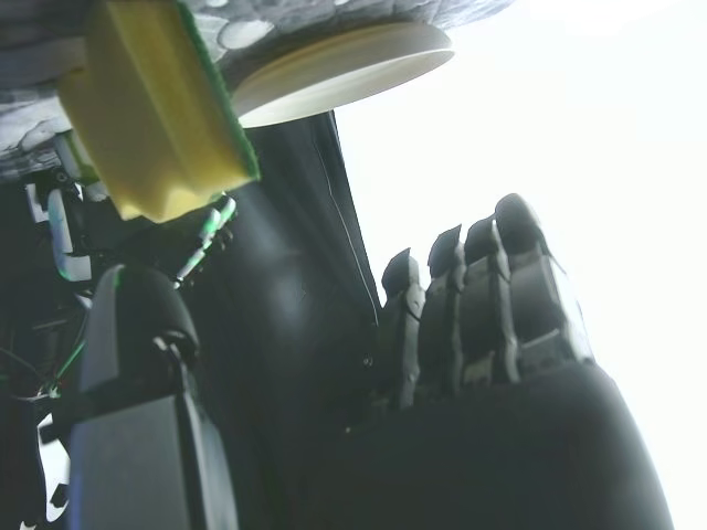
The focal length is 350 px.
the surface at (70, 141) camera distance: 24.0 cm
